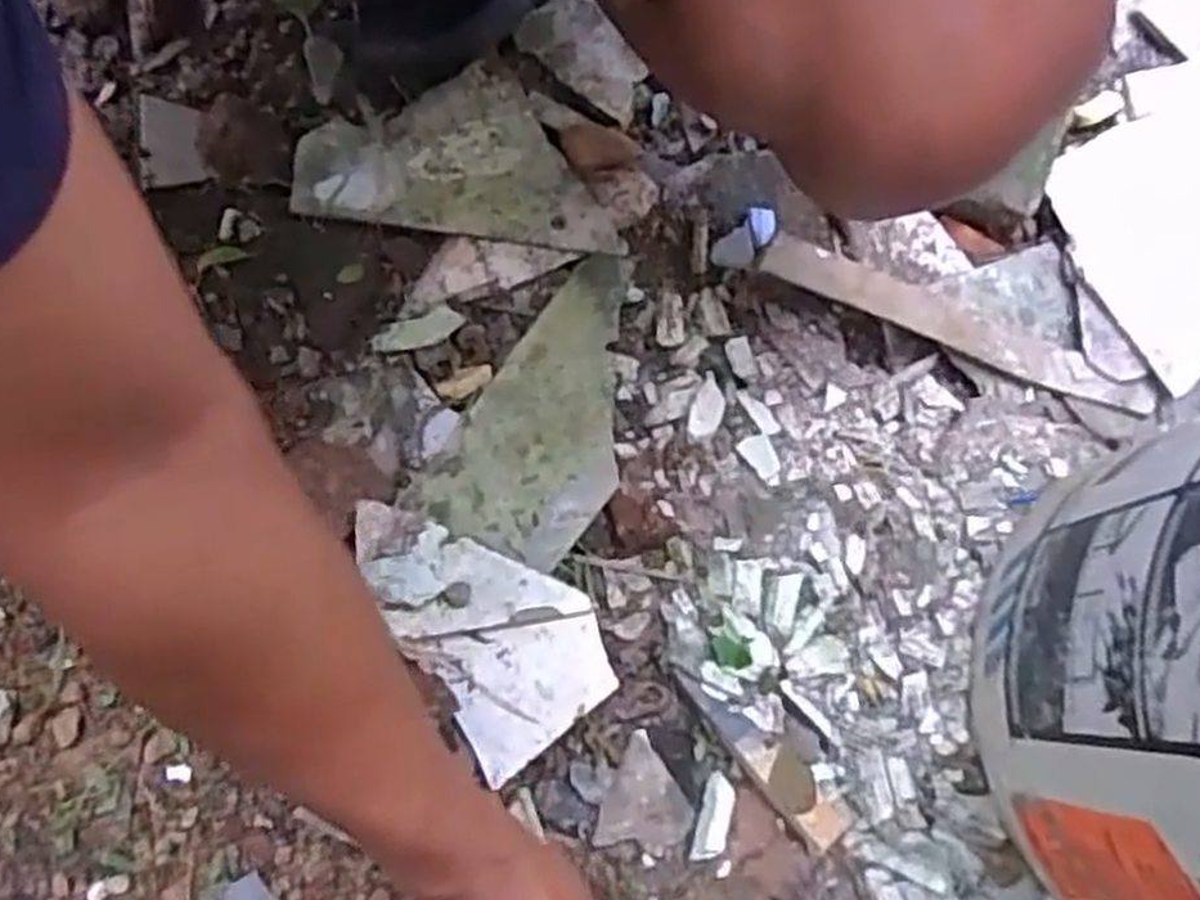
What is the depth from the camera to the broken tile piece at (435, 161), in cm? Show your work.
Edges: (291, 182), (617, 228)
Real span parallel to the image plane ≈ 19.0 cm
Apparent span = √((617 - 291)² + (228 - 182)²) = 329 px
Focal length ≈ 1020 px
Depth = focal length × real span / apparent span = 1020 × 19.0 / 329 = 58.9 cm
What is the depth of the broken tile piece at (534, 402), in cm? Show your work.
Edges: (620, 258), (426, 515)
Real span parallel to the image plane ≈ 17.1 cm
Apparent span = √((620 - 426)² + (515 - 258)²) = 322 px
Depth = focal length × real span / apparent span = 1020 × 17.1 / 322 = 54.2 cm
